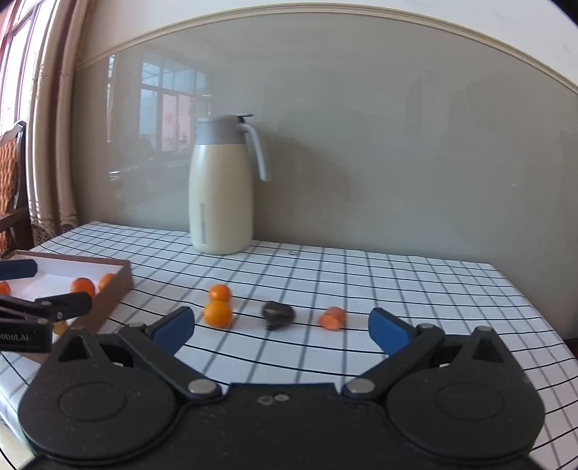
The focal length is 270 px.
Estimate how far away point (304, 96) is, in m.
0.51
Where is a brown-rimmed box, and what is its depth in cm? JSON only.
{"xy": [57, 270], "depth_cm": 37.5}
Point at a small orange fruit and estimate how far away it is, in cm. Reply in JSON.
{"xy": [217, 312], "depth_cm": 31.1}
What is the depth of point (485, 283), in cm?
42.9
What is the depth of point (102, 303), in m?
0.29
